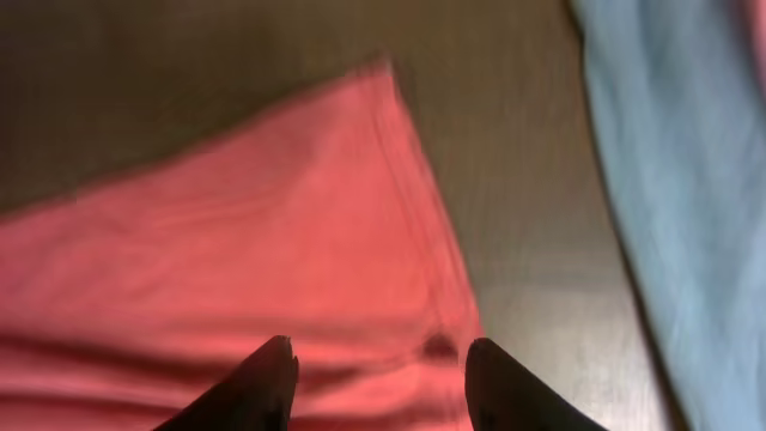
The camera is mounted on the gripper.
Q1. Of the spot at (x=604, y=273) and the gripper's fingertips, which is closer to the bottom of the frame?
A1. The gripper's fingertips

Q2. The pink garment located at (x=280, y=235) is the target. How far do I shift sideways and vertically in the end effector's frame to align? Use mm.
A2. left by 54, down by 25

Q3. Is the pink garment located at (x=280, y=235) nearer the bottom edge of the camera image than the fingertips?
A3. No

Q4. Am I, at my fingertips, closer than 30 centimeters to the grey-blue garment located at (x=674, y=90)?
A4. Yes

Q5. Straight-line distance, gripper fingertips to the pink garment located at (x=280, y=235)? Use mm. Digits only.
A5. 127

